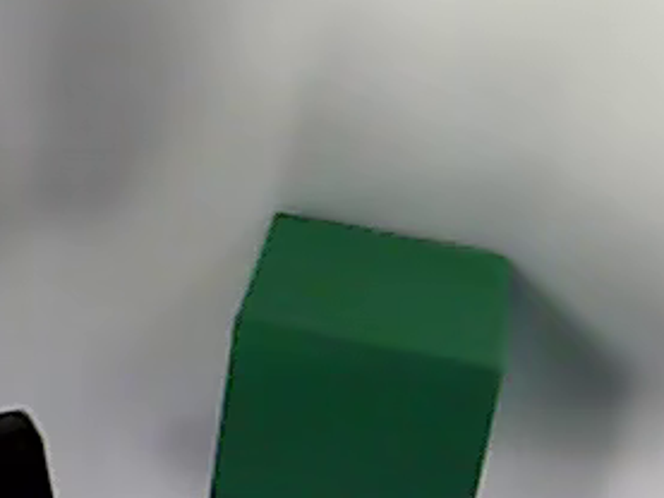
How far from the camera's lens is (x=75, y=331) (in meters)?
0.120

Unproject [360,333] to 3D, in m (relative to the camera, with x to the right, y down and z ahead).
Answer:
(0.002, 0.006, 0.100)

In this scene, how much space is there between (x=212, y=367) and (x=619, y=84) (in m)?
0.045

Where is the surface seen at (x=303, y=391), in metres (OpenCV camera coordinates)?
(-0.002, 0.011, 0.101)

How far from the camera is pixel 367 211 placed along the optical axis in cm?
11.4

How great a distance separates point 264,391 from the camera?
0.101 meters

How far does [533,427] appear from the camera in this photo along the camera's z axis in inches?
4.75

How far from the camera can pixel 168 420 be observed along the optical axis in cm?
12.2

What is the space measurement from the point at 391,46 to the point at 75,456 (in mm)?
51

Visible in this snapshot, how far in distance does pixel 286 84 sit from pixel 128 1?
0.015 m

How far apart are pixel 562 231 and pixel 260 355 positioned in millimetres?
30

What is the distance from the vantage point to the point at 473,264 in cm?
11.2

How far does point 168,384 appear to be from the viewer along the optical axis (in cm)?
12.1

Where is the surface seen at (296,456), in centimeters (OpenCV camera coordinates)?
(-0.3, 1.6, 10.2)

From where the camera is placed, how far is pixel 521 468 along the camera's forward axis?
12.2 cm

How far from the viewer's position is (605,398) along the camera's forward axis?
0.390 ft

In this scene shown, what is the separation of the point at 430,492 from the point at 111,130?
41 mm
